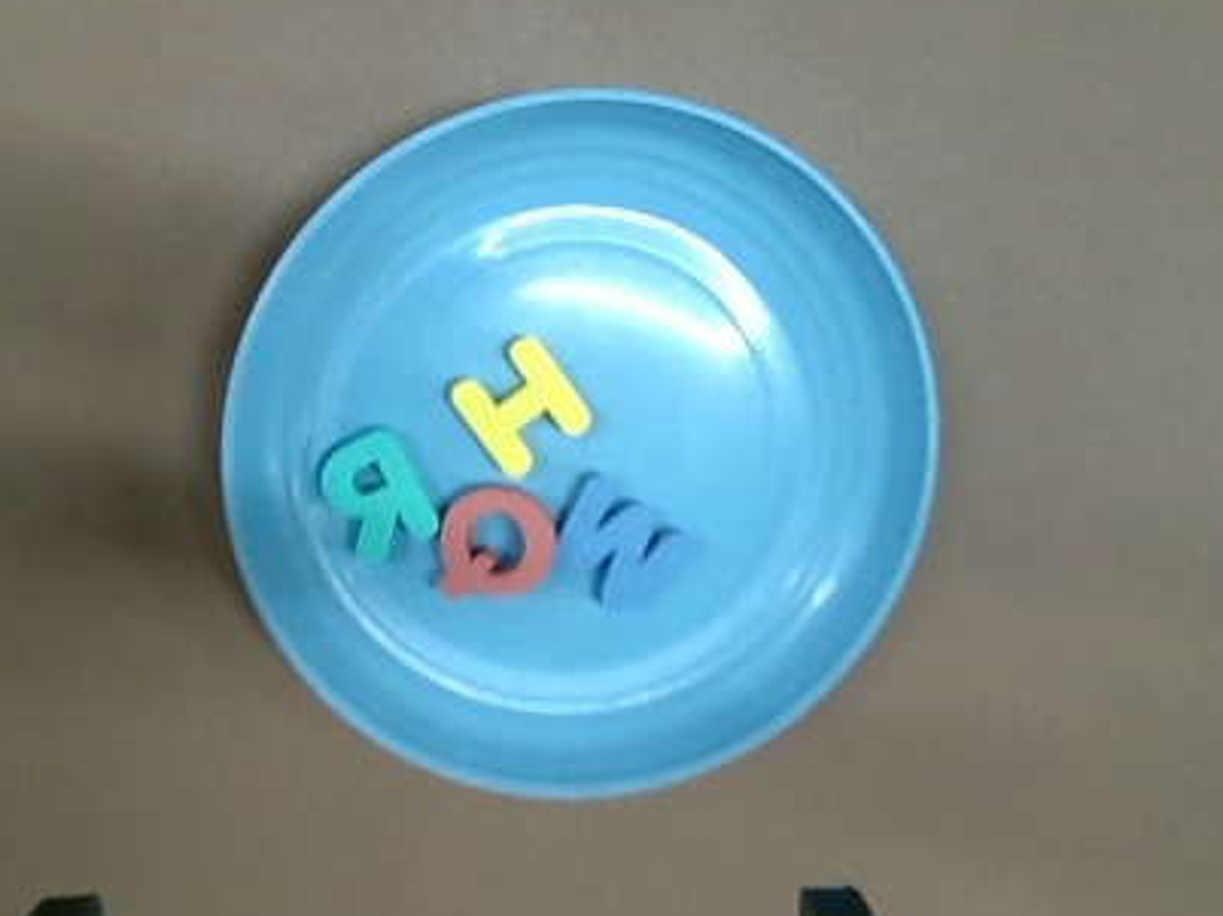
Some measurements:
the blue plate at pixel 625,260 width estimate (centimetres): 20
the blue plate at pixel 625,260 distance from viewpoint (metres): 0.33
